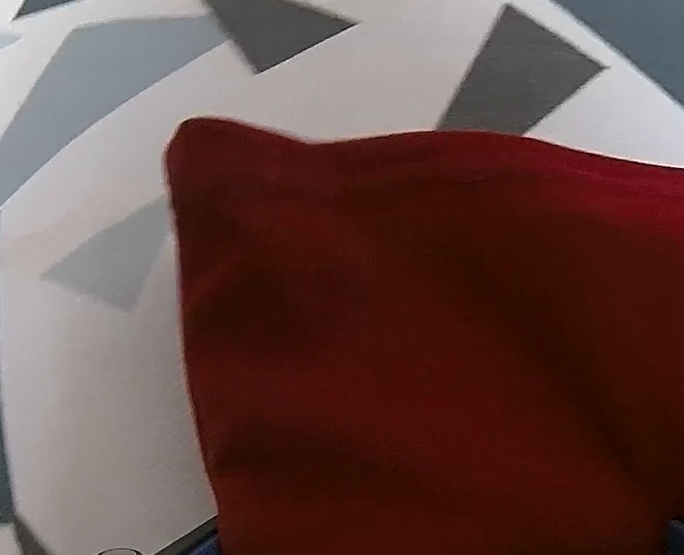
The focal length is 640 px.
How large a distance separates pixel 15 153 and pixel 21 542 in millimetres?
171

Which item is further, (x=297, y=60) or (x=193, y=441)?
(x=297, y=60)

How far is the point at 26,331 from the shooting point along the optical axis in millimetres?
200

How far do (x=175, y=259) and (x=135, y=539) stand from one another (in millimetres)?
89

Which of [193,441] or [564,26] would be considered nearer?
[193,441]

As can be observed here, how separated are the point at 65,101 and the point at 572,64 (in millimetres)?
226

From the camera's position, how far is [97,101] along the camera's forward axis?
26.6cm

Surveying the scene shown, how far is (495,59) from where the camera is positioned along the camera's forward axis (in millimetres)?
253

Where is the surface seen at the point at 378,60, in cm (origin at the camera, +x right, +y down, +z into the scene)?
(1.2, -9.1, 25.7)

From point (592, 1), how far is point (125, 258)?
24.5 centimetres

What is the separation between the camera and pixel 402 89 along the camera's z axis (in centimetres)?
24.4

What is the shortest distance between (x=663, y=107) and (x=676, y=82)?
0.91 inches

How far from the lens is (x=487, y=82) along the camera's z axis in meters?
0.244

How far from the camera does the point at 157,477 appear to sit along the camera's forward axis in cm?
16.4

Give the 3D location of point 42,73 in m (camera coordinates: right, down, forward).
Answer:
(-0.156, -0.107, 0.291)

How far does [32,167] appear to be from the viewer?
9.81 inches

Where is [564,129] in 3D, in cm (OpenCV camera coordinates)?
(8.0, -5.7, 22.4)

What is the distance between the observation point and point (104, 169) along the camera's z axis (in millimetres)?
238

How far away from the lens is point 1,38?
32.0 centimetres

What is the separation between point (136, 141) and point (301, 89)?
0.226 ft
